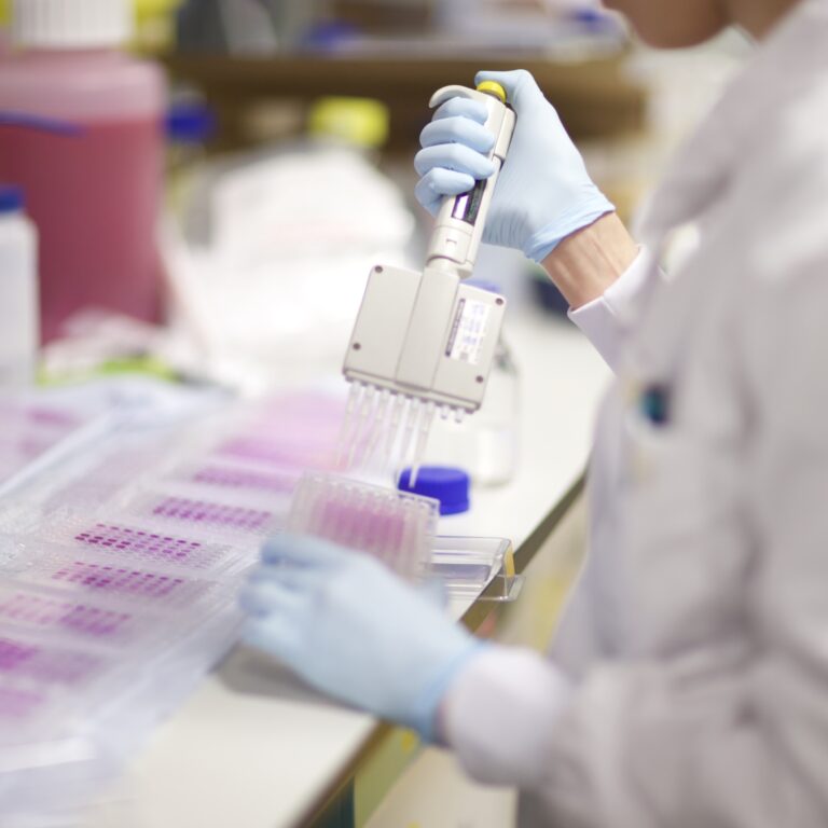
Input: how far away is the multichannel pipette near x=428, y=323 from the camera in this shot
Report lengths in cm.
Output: 141.4 cm.
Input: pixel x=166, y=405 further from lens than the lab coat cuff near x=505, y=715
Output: Yes.
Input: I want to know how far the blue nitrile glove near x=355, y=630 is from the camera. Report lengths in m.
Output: 1.268 m.
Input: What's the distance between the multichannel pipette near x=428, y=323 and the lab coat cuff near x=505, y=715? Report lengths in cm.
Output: 32.2 cm.
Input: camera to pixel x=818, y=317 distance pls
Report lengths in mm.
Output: 1127 mm.
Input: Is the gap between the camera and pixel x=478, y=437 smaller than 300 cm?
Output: Yes.
